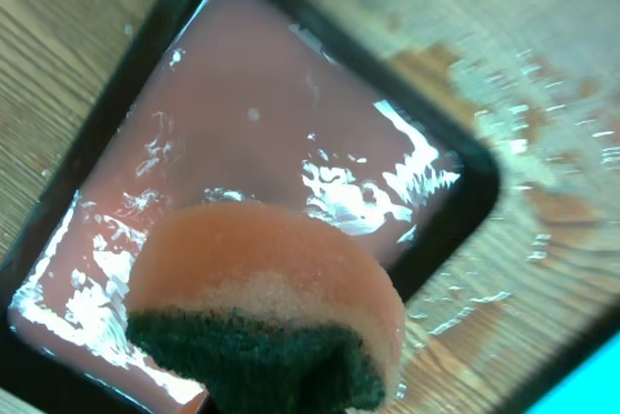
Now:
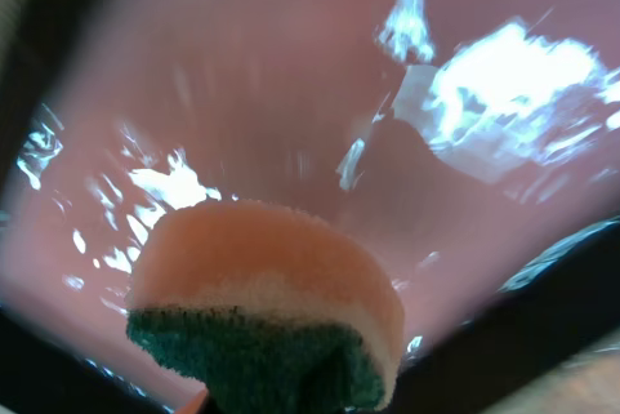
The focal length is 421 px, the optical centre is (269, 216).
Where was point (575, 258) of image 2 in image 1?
[393, 271]
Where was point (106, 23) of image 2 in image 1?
[119, 146]
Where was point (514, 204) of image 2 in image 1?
[357, 242]
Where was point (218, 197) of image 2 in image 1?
hidden
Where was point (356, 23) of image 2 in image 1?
[260, 147]
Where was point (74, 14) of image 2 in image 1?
[100, 142]
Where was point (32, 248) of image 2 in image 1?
[53, 288]
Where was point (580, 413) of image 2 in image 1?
[426, 380]
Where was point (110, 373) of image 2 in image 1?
[101, 384]
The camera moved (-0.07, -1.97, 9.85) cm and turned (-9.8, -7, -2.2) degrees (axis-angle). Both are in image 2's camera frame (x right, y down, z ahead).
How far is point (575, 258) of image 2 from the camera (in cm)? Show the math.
In image 1: (393, 271)
Lens distortion: small
Without the rotation = (393, 271) rotated by (9.8, 7, 2.2) degrees = (449, 205)
Disparity in x = 449 - 575 = -126 px
Pixels from centre = 449 - 269 = 180 px
Depth = (focal length * move right - pixels from centre * move ahead) / disparity = (421 * (-0.07) - 180 * 9.85) / (-126) = (-29.47 - 1773) / (-126) = -1802.47 / (-126) = 14.3 cm
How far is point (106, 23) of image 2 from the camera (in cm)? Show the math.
In image 1: (119, 146)
Lens distortion: small
Without the rotation = (119, 146) rotated by (9.8, 7, 2.2) degrees = (174, 68)
Disparity in x = 174 - 106 = 68 px
Pixels from centre = 174 - 269 = -95 px
Depth = (focal length * move right - pixels from centre * move ahead) / disparity = (421 * (-0.07) - (-95) * 9.85) / 68 = (-29.47 - (-935.75)) / 68 = 906.28 / 68 = 13.3 cm
